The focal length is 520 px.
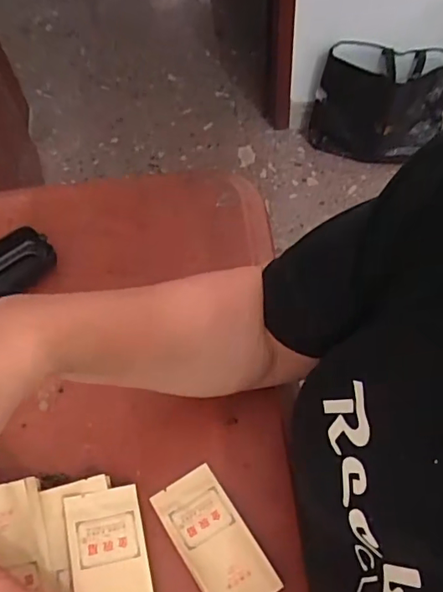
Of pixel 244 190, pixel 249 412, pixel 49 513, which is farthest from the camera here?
pixel 244 190

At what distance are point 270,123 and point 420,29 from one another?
1.688 ft

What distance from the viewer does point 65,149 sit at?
5.388 feet

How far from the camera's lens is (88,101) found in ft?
5.620

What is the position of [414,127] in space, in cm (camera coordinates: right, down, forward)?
(52.8, -45.4, 144.5)

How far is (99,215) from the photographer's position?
534mm

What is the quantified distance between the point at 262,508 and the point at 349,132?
49.25 inches

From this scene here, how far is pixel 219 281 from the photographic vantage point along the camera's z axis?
37.8 cm

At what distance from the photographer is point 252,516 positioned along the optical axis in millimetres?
399

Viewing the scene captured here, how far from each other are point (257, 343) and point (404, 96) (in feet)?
3.957

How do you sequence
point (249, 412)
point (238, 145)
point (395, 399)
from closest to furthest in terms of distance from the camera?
point (395, 399), point (249, 412), point (238, 145)

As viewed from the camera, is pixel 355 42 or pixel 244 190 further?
pixel 355 42

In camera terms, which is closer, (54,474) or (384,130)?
(54,474)

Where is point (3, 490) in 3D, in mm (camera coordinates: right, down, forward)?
(-155, 139, 376)

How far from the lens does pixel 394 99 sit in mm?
1363

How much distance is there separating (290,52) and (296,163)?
13.79 inches

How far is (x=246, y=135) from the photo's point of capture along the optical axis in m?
1.706

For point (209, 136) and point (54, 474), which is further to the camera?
point (209, 136)

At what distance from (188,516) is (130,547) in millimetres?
48

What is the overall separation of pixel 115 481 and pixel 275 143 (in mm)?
1388

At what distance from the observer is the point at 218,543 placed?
376 mm

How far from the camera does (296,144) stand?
1623 mm

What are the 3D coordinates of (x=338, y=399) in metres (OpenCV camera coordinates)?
(0.067, 0.059, 0.291)
